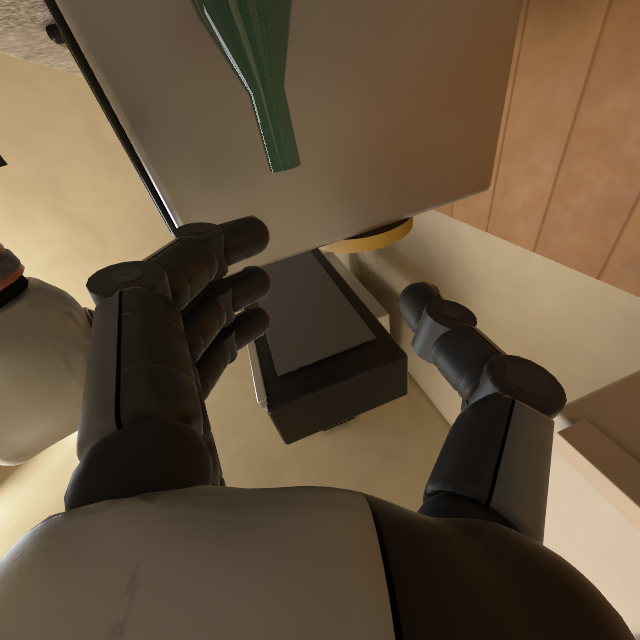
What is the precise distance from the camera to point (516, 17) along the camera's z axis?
29.5 cm

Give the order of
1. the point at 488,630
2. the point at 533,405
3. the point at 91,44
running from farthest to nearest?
the point at 91,44, the point at 533,405, the point at 488,630

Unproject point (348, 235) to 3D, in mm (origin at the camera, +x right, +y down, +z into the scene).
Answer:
(38, -112, 377)

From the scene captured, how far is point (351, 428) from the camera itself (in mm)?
2066

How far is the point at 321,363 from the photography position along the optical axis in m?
1.19

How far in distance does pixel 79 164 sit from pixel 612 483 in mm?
3186

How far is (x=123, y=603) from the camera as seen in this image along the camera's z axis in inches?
0.99

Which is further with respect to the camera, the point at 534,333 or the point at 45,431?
the point at 534,333

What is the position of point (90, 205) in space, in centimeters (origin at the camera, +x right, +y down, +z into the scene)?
(-187.5, -93.5, 232.1)

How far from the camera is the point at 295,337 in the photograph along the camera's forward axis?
130.2cm

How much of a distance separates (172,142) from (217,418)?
242.7 centimetres

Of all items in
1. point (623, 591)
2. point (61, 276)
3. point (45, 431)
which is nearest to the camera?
point (45, 431)

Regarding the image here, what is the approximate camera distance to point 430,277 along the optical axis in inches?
60.43

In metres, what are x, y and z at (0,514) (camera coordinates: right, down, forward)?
(-2.354, 1.433, 2.094)

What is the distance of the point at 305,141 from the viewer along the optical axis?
0.979 ft

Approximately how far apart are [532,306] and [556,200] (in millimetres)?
392

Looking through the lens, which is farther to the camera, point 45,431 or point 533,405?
point 45,431

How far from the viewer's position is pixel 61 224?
91.82 inches

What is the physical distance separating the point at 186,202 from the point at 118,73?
0.342ft

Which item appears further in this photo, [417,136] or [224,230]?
[417,136]

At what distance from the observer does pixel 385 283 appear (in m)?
2.15

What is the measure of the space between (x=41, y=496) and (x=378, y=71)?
10.667ft

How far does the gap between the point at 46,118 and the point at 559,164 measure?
2.97 meters
